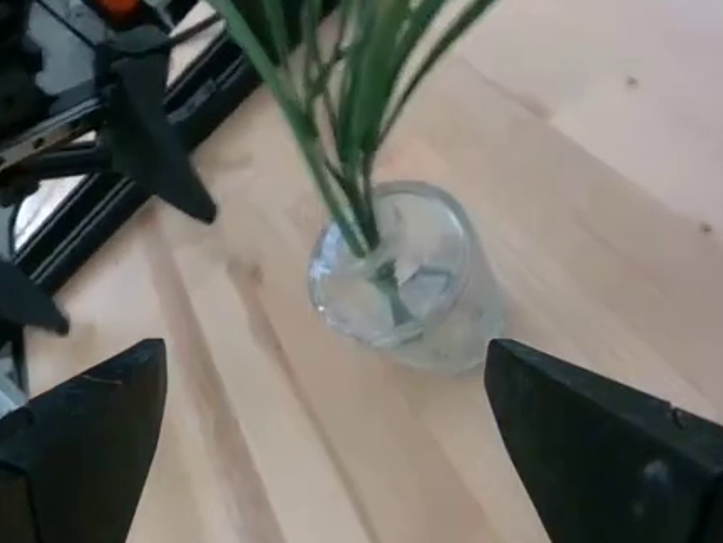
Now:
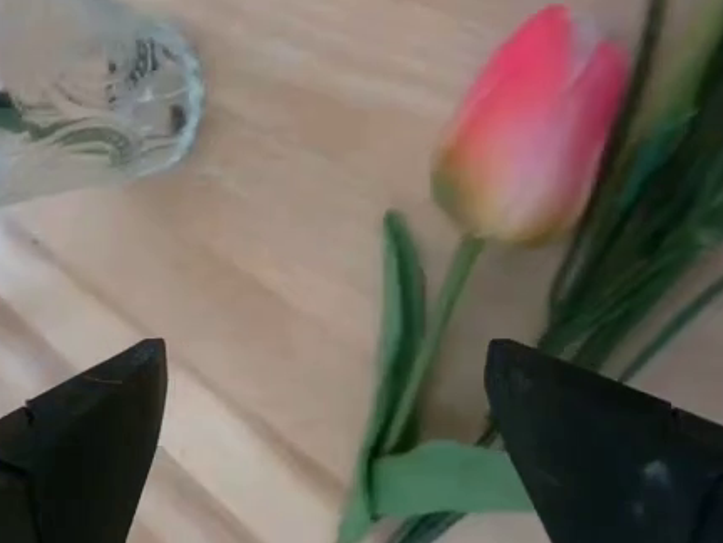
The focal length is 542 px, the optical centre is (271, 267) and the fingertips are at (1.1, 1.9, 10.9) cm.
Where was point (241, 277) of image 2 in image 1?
[456, 482]
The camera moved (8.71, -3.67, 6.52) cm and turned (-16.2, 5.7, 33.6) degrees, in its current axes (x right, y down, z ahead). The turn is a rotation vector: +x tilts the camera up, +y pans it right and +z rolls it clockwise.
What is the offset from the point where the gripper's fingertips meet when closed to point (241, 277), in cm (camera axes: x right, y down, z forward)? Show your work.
Same point in image 1: (456, 482)
Lens distortion: small
Without the rotation = (456, 482) rotated by (16.2, -5.7, -33.6) degrees = (433, 212)
Shift in x = 433 - 241 = 192 px
Pixels from centre = 433 - 271 = 162 px
Depth = (focal length * move right - pixels from centre * move ahead) / shift = (542 * 8.71 - 162 * 6.52) / 192 = (4720.82 - 1056.24) / 192 = 3664.58 / 192 = 19.1 cm
Right of the camera = (x - centre x) * depth / focal length = (241 - 271) * 19.1 / 542 = -1.1 cm
Down from the camera = (y - centre y) * depth / focal length = (277 - 267) * 19.1 / 542 = 0.4 cm
From the fingertips = (right, down, depth) - fingertips = (-1.1, 0.4, 19.1) - (1.1, 1.9, 10.9) = (-2.2, -1.5, 8.2) cm
Would closing now pinch that exact spot? no
